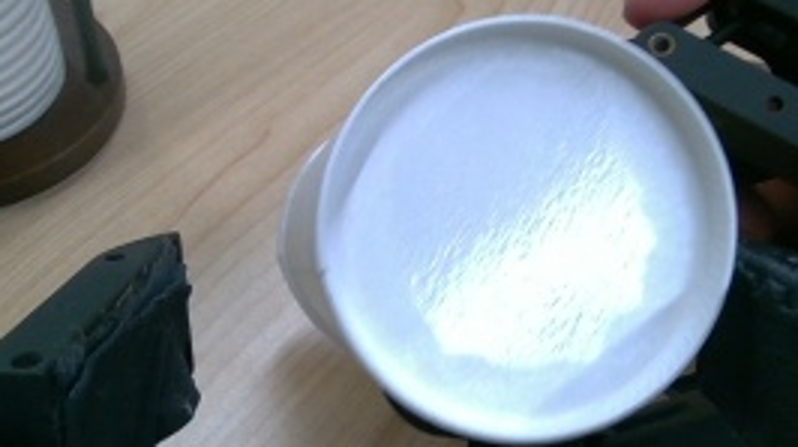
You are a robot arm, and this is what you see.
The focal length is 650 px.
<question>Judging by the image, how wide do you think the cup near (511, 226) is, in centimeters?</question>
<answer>5.4</answer>
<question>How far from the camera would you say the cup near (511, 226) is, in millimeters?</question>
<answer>87</answer>
